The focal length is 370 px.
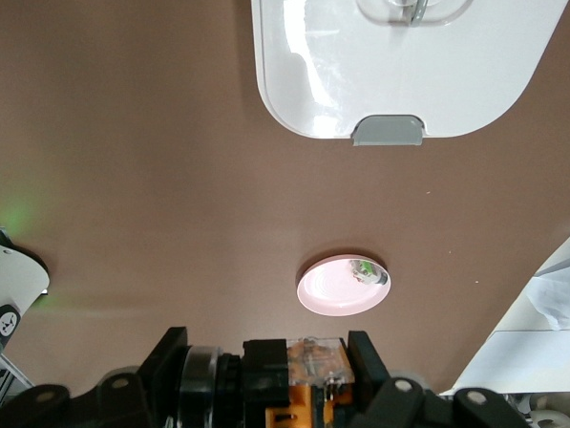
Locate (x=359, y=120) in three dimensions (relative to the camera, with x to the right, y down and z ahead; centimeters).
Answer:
(6.7, -8.4, 33.2)

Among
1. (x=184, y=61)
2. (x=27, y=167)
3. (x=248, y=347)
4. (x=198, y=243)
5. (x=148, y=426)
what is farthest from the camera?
(x=198, y=243)

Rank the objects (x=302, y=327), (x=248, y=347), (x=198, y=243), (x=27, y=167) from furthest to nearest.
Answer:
(x=302, y=327) > (x=198, y=243) > (x=27, y=167) > (x=248, y=347)

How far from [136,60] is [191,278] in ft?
1.350

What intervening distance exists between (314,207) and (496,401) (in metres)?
0.506

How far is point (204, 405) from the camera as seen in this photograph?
0.125 metres

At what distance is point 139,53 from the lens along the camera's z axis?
0.433 metres

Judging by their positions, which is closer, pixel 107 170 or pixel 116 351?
pixel 107 170

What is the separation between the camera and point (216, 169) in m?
0.547

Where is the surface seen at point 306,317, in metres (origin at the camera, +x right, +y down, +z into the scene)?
(0.049, 0.230, 0.820)

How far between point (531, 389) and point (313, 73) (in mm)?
1328

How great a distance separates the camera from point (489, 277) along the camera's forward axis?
746 mm

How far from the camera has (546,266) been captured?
730 millimetres

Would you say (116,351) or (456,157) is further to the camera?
(116,351)

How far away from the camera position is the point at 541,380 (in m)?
1.111

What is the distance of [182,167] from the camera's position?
543 millimetres

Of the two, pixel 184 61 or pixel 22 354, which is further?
pixel 22 354

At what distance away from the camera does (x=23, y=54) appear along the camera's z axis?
1.412 feet

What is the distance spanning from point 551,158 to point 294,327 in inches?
23.36

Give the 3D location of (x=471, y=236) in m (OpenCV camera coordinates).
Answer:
(0.338, 0.041, 0.663)

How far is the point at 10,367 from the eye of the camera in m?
0.916

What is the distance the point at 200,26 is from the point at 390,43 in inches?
9.09

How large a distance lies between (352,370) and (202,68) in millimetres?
408
